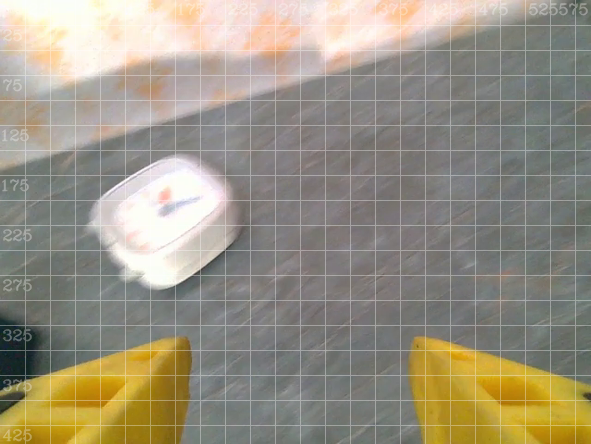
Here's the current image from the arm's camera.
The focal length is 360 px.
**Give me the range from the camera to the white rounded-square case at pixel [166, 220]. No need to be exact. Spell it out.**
twenty-six centimetres

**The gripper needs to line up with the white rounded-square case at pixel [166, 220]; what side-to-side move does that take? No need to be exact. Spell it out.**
left ten centimetres

